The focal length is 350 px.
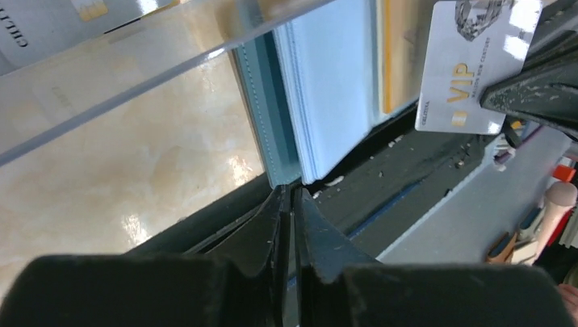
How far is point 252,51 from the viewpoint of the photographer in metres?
0.160

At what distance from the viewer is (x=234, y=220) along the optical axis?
0.679ft

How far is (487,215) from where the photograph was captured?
1.662 feet

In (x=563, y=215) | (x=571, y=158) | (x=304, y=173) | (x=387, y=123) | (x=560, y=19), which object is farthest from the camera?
(x=563, y=215)

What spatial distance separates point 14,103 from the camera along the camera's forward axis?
0.377 ft

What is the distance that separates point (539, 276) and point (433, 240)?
1.347ft

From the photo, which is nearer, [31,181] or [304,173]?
[31,181]

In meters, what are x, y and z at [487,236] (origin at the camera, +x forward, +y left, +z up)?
(0.552, -0.314, -0.115)

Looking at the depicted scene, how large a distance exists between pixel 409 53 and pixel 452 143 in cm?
14.5

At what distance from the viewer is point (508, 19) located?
0.185 metres

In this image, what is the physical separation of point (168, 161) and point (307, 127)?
70 millimetres

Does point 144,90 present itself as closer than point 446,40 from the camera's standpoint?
Yes

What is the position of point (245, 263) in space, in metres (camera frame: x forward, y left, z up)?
(0.071, 0.009, -0.020)

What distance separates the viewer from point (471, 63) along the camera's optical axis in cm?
20.3

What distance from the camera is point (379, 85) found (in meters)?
0.220

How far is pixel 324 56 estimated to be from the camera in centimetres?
17.2

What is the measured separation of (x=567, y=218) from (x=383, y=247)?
0.707 meters

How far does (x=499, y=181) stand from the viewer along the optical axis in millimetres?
476

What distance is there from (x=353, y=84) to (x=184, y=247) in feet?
0.431

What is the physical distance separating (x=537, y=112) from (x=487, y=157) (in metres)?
0.215

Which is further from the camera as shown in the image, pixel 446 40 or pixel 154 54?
pixel 446 40

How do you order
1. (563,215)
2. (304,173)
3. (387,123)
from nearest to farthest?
(304,173), (387,123), (563,215)

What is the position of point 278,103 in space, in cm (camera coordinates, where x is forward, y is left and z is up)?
(18.0, 0.5, 3.1)
